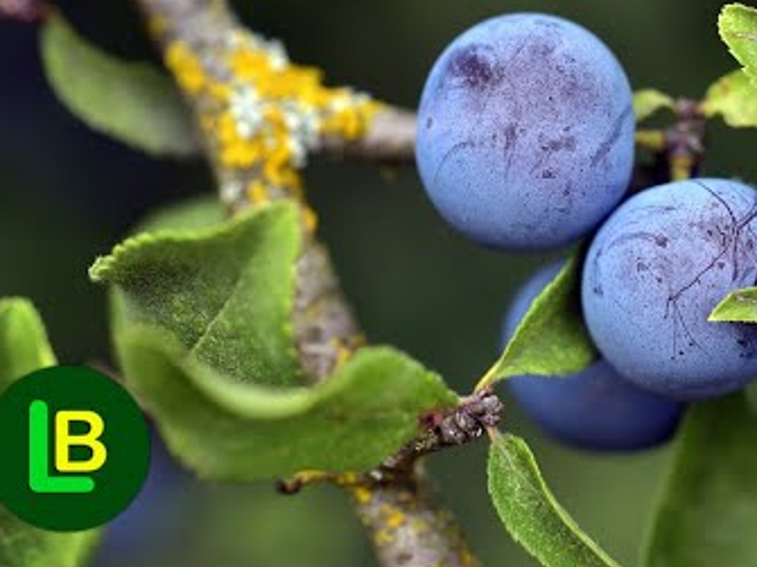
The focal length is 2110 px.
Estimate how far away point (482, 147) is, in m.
0.134
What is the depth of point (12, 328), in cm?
11.9
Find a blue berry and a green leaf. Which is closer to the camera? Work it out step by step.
Blue berry: at (525, 132), depth ≈ 13.4 cm
Green leaf: at (279, 414), depth ≈ 10.8 cm
Depths: 10.8 < 13.4
Closer: green leaf
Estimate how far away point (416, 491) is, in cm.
14.1
